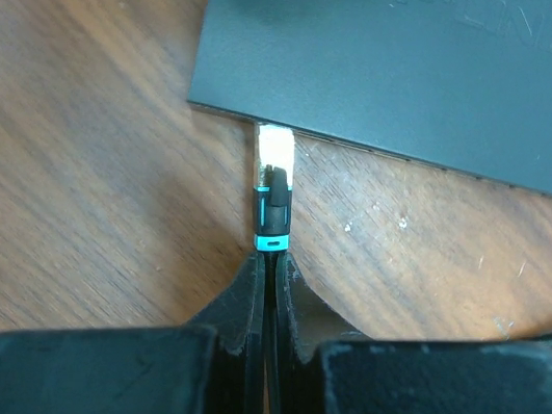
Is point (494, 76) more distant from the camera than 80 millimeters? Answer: yes
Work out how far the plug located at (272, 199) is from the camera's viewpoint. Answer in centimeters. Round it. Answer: 14 centimeters
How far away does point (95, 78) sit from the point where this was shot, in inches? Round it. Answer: 5 inches
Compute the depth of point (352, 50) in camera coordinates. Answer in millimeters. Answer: 129 millimeters
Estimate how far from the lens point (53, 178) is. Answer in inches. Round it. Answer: 5 inches
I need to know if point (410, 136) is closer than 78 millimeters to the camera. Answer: no
